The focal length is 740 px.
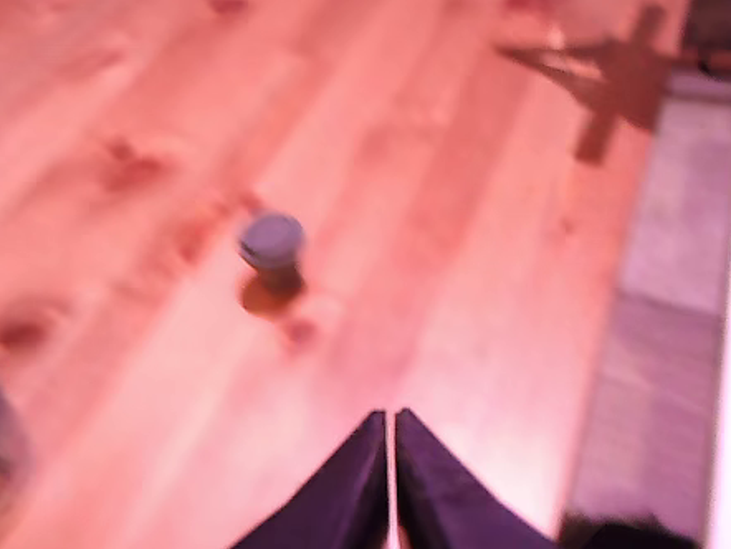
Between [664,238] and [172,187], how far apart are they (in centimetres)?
95.6

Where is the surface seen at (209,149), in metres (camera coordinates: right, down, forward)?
(-0.104, -0.083, 0.495)

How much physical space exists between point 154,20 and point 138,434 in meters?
0.365

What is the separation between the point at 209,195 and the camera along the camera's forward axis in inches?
18.45

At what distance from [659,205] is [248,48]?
35.46 inches

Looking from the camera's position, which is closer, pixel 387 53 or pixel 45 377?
pixel 45 377

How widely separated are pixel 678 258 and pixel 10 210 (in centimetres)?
101.9

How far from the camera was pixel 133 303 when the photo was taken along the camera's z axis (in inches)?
16.46

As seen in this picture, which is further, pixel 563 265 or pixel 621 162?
pixel 621 162

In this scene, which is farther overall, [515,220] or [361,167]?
[361,167]

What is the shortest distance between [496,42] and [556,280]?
8.78 inches

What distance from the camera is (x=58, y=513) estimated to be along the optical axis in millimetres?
345

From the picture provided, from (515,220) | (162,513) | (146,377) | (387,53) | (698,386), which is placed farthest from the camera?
(698,386)

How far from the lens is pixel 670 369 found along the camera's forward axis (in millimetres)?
1065

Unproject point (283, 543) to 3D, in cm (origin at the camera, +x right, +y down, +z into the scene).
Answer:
(-0.9, 3.0, 8.4)

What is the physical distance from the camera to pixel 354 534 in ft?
0.283

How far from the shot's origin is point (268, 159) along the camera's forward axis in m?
0.486

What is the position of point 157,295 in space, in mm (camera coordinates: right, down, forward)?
(-117, 12, 421)

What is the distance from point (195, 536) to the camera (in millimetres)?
335

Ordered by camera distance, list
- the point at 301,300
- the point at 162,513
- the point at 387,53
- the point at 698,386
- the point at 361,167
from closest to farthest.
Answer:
the point at 162,513 → the point at 301,300 → the point at 361,167 → the point at 387,53 → the point at 698,386

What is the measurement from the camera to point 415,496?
9.6cm

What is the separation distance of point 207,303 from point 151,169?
121 millimetres

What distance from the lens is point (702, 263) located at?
1187 millimetres
